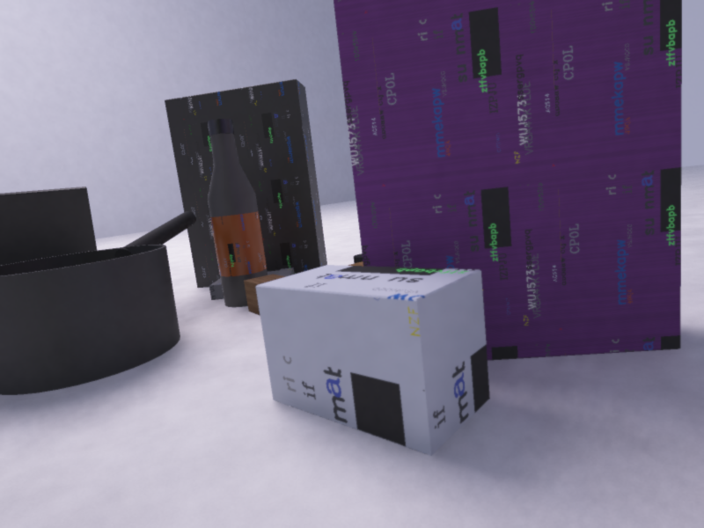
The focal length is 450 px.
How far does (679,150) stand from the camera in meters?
0.275

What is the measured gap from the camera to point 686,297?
39.8cm

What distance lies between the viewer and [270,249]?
27.66 inches

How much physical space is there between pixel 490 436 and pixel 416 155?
0.175 meters

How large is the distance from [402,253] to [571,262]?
11.1 cm

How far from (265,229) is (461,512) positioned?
0.573 metres

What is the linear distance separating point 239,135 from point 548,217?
51.5 cm

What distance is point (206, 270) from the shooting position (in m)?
0.724

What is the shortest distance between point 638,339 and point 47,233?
79.3 centimetres

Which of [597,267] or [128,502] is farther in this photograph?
[597,267]

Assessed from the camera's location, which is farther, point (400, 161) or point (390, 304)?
point (400, 161)

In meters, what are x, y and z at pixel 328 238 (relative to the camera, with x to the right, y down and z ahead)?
(-0.068, -0.075, 1.297)

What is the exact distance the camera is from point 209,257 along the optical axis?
719 millimetres

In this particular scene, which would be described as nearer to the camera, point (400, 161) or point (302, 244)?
point (400, 161)

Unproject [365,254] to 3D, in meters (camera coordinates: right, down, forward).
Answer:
(0.009, -0.006, 0.310)

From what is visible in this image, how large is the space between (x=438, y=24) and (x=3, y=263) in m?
0.742

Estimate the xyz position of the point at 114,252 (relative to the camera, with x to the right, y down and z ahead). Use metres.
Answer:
(-0.265, -0.013, 0.499)

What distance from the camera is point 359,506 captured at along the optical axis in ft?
0.605

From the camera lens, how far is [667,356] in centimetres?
28.7

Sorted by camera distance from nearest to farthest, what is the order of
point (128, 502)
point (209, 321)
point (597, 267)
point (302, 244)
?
point (128, 502), point (597, 267), point (209, 321), point (302, 244)

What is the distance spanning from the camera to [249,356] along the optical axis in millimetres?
378

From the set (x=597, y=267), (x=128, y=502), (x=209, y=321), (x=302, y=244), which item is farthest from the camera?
(x=302, y=244)

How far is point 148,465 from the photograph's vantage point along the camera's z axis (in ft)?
0.761
